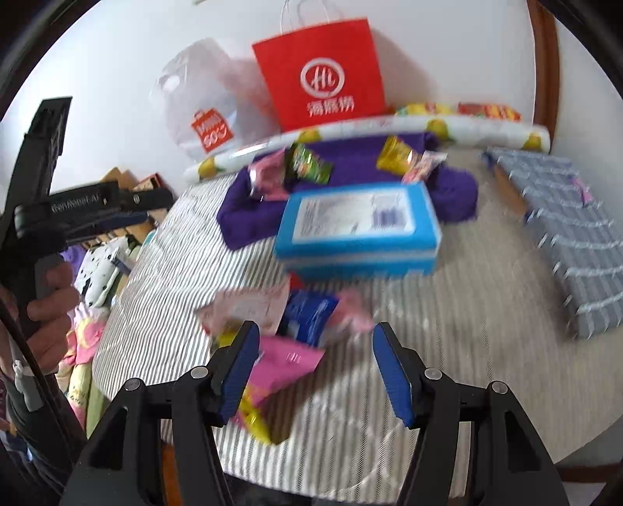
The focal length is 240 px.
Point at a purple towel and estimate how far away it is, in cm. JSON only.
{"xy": [245, 220], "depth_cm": 31.7}
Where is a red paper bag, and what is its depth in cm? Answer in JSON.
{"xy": [321, 72], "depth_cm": 35.0}
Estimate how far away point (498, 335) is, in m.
0.171
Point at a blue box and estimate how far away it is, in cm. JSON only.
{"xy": [377, 229], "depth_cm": 21.1}
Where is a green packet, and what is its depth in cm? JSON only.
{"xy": [306, 164], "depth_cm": 36.6}
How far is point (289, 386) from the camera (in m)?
0.198
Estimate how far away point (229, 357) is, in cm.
8.4
